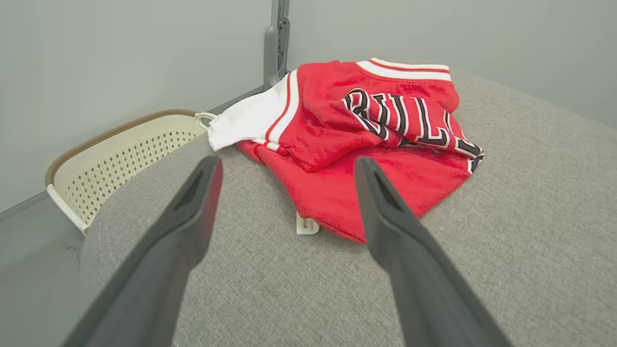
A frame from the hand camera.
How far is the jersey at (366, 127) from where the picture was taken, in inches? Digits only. 10.3
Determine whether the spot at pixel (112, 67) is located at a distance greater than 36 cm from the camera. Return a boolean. true
